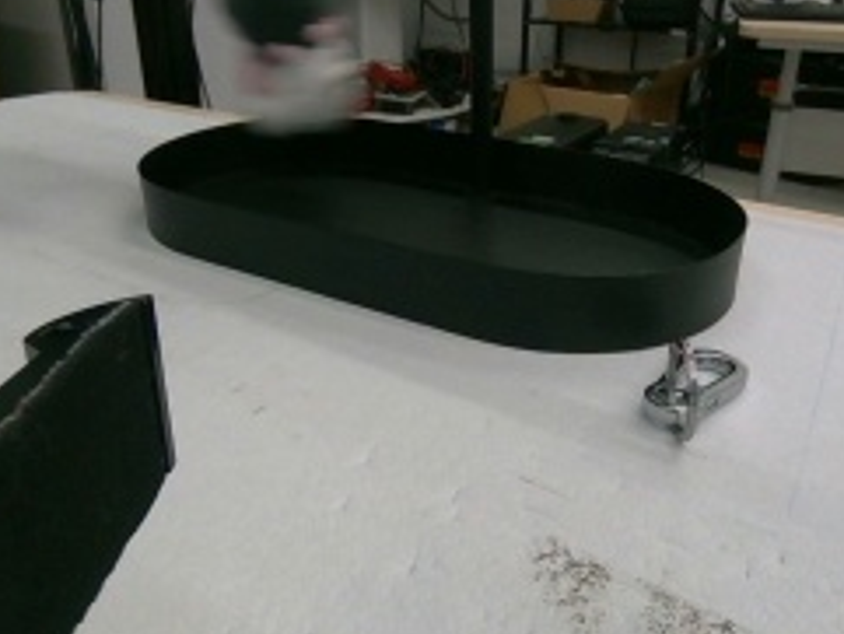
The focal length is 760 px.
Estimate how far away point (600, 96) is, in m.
2.45
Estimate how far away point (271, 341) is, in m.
0.27
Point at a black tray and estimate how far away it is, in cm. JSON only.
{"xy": [541, 250], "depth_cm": 34.4}
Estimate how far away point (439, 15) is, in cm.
332.2
